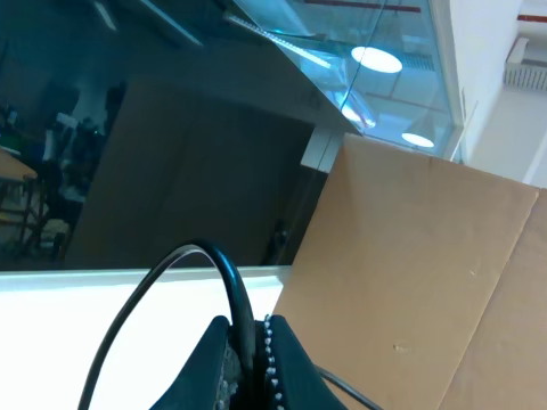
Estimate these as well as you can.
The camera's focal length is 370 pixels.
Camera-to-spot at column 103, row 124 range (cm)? 44.5
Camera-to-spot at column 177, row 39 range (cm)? 49.2
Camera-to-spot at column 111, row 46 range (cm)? 41.9
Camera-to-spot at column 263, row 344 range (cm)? 8.6
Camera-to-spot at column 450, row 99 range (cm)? 161.3
